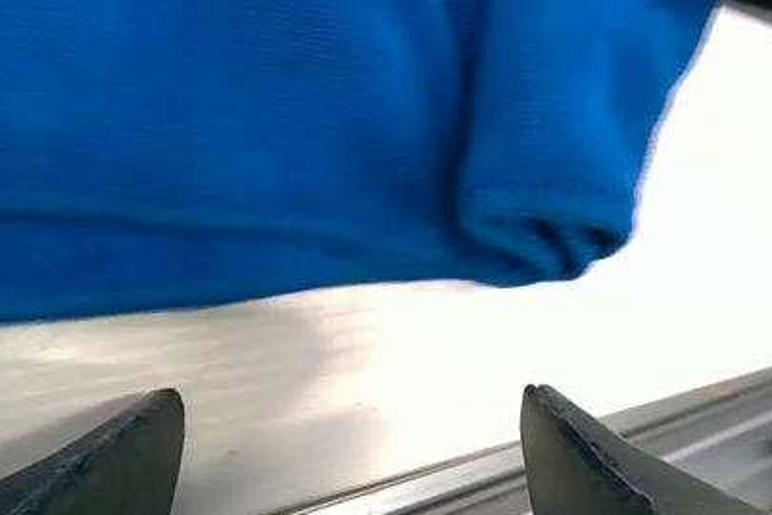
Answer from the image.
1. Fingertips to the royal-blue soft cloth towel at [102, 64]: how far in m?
~0.078 m
